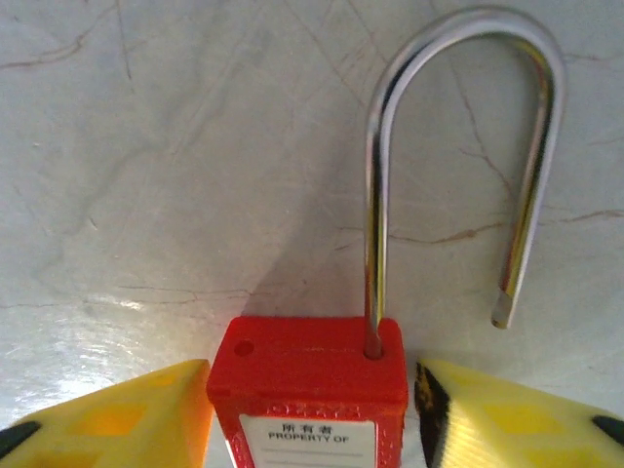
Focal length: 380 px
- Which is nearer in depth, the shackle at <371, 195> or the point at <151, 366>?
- The shackle at <371, 195>
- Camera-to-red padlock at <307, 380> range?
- Approx. 7.3 cm
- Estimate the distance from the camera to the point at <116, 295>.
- Approx. 9.1 cm
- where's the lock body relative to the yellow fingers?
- The lock body is between the two yellow fingers.
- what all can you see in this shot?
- A red padlock with a metal shackle and a white label, yellow gripper fingers, and a grey marbled surface.
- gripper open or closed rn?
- It's partly open, with its fingers apart on either side of the lock body.
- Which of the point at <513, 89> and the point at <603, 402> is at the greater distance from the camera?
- The point at <603, 402>
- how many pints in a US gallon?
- 8 pints
